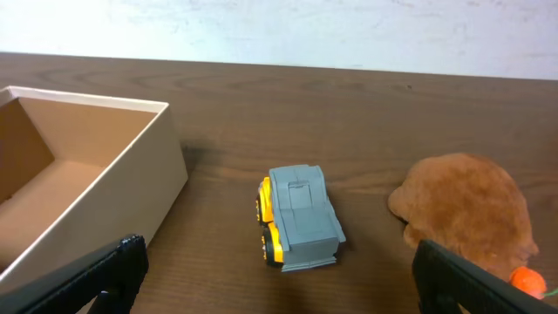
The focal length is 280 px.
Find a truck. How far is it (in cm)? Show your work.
Location: (302, 236)
Edge pixels: (290, 166), (308, 267)
Size in pixels = √((308 − 290)² + (267 − 166)²) = 103 px
Actual size ≈ 8.3 cm
Distance from the camera = focal length × actual size / size in pixels = 280 × 8.3 / 103 = 22.6 cm
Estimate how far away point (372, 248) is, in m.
0.270
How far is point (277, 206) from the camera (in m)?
0.223
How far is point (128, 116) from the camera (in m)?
0.285
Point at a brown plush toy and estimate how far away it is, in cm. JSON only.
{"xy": [458, 200], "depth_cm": 22.5}
